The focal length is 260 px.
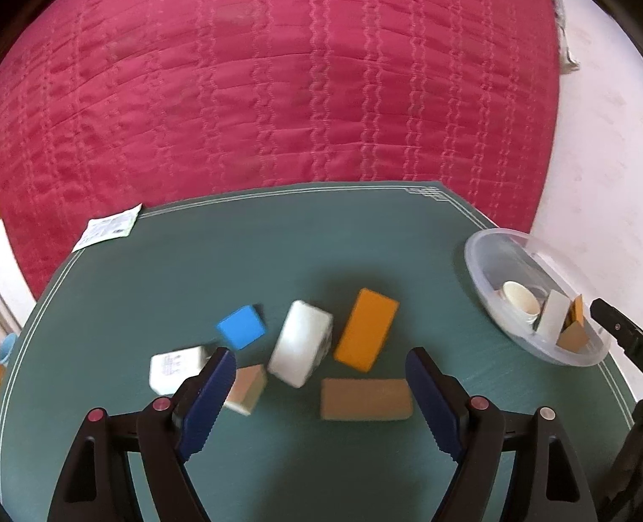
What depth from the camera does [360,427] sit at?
145mm

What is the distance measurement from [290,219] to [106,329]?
0.936 ft

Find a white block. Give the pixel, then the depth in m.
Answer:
(301, 348), 0.174 m

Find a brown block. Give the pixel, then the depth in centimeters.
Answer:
[366, 399], 14.9 centimeters

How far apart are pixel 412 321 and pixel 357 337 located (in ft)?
0.216

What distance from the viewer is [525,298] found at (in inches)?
8.06

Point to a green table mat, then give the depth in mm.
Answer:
(279,245), 318 mm

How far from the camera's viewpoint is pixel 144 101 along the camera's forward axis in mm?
327

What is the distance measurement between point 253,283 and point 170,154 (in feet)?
1.111

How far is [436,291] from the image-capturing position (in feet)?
0.829

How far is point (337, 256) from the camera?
0.985 feet

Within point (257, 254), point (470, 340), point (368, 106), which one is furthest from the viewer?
point (368, 106)

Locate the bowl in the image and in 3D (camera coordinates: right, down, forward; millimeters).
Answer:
(485, 257), at (205, -7, 278)

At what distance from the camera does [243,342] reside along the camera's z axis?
0.648 feet

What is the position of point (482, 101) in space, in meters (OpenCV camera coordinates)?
(0.378, -0.388, 0.445)

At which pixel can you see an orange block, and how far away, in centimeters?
(366, 329), 18.5 centimeters

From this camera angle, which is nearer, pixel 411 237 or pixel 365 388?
pixel 365 388

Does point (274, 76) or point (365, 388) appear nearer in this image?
point (365, 388)

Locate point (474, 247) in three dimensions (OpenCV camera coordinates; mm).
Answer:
(174, -18, 260)

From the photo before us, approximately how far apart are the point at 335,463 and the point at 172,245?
331mm

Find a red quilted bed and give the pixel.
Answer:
[279,89]

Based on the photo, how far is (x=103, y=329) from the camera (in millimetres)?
198

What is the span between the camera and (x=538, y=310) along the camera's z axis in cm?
18.9
